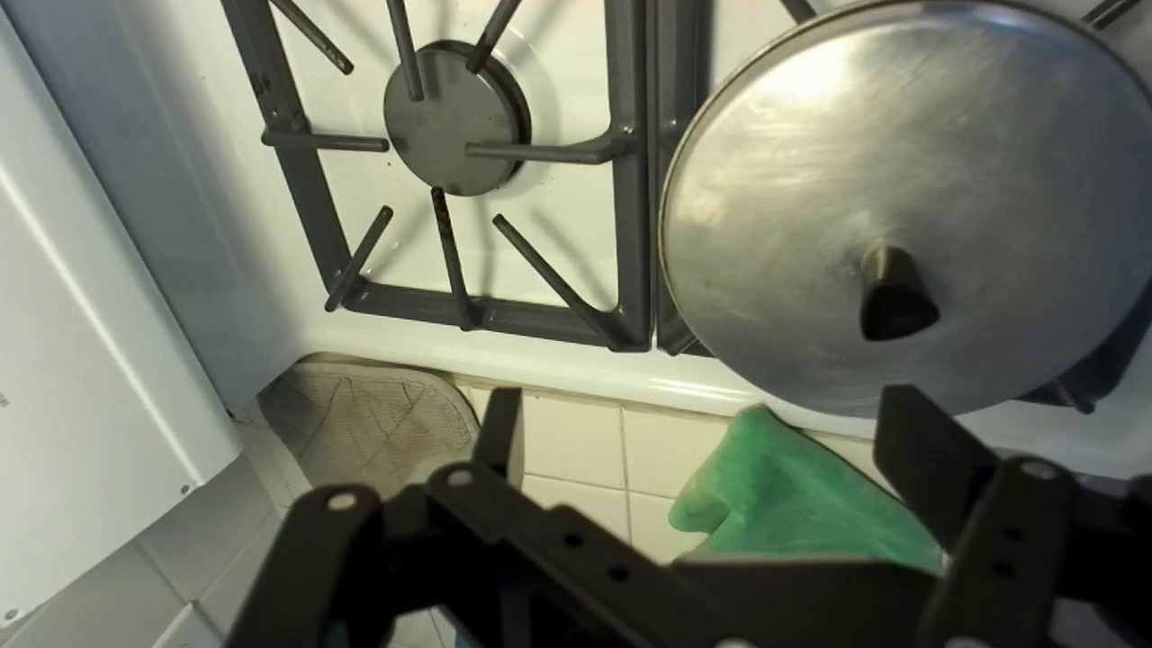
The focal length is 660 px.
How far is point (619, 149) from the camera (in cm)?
32.5
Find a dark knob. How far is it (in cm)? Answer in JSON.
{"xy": [895, 298], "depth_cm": 20.1}
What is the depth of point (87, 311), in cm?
34.1
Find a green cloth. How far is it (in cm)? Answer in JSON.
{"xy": [801, 495], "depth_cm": 41.0}
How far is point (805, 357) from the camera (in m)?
0.26
